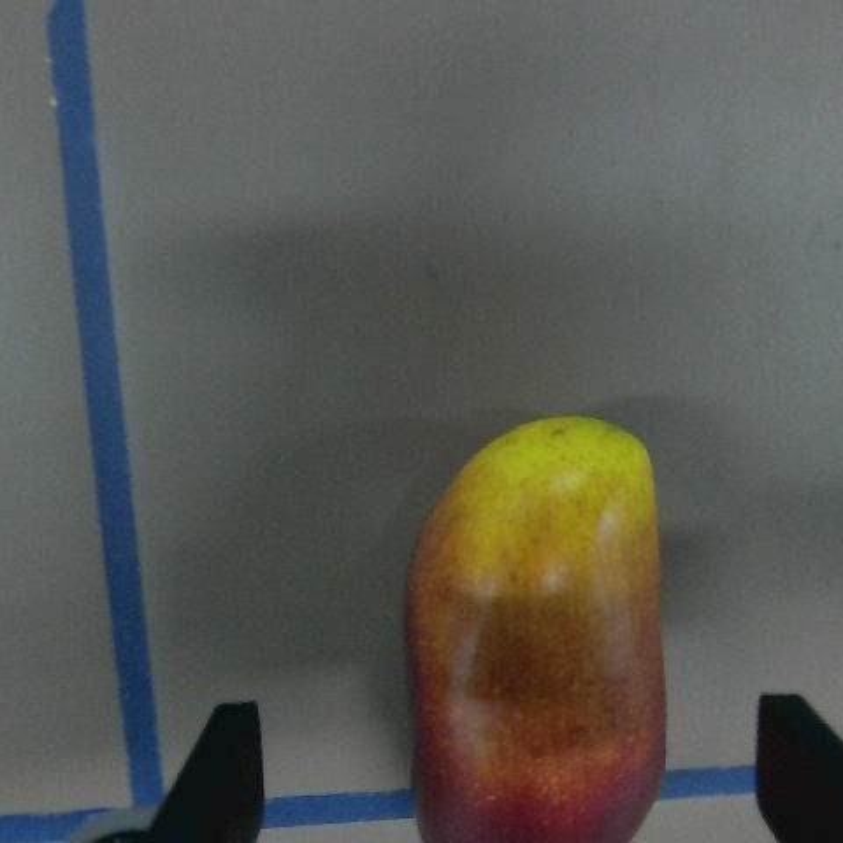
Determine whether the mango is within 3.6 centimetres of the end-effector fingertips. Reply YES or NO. YES
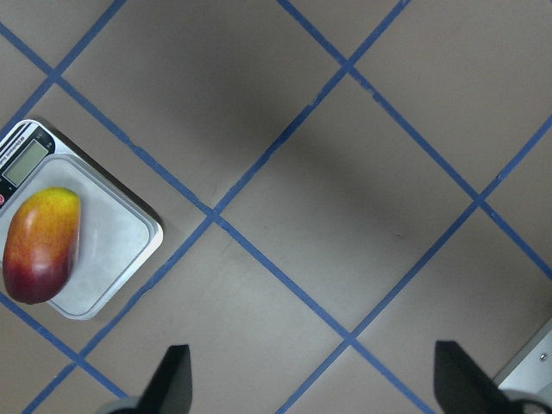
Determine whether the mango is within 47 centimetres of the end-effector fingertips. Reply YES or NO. YES
